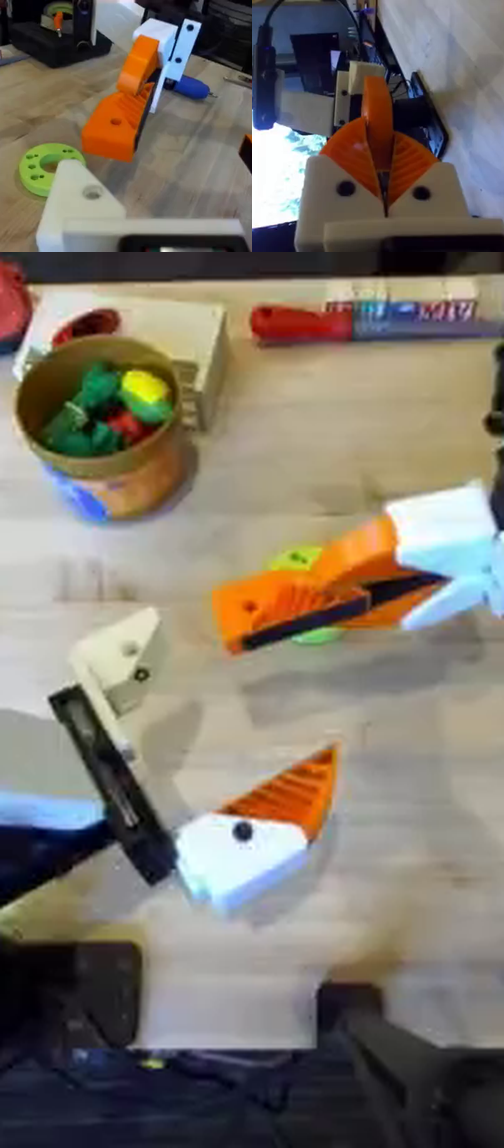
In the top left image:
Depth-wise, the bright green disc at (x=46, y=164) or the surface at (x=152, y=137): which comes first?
the bright green disc at (x=46, y=164)
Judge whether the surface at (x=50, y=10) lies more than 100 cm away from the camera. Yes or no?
no
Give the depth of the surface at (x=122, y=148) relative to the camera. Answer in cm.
about 18.4 cm
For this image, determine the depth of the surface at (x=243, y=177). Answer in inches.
about 17.1 in
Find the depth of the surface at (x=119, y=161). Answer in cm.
about 40.6 cm
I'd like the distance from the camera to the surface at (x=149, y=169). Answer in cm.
about 40.4 cm
